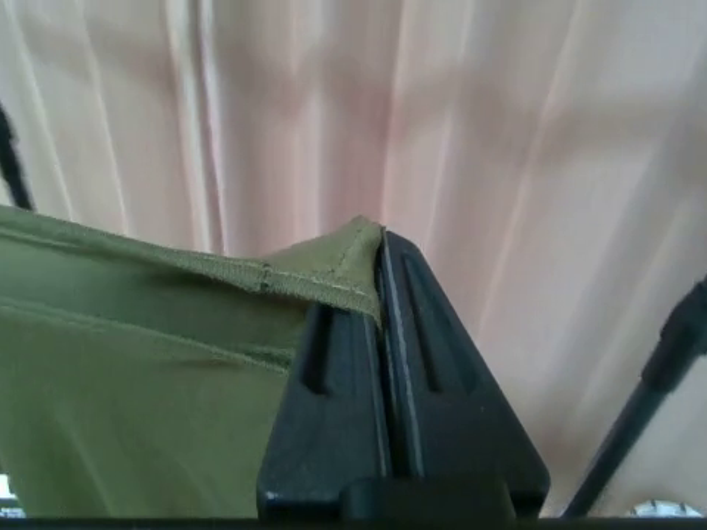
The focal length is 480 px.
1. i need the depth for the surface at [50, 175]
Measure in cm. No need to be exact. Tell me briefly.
The surface at [50, 175] lies at roughly 77 cm from the camera.
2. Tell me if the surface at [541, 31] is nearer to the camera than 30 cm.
no
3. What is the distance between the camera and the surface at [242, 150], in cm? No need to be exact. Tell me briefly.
The surface at [242, 150] sits 67 cm from the camera.
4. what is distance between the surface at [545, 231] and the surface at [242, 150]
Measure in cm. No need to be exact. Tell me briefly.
The 3D distance between the surface at [545, 231] and the surface at [242, 150] comes to 43 cm.
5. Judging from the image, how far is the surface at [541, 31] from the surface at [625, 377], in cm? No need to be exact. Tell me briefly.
The straight-line distance between the surface at [541, 31] and the surface at [625, 377] is 53 cm.
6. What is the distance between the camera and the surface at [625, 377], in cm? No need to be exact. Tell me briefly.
Measured from the camera, the surface at [625, 377] is 75 cm away.
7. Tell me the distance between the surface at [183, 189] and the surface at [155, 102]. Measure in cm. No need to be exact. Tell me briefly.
Going straight from the surface at [183, 189] to the surface at [155, 102] covers 13 cm.
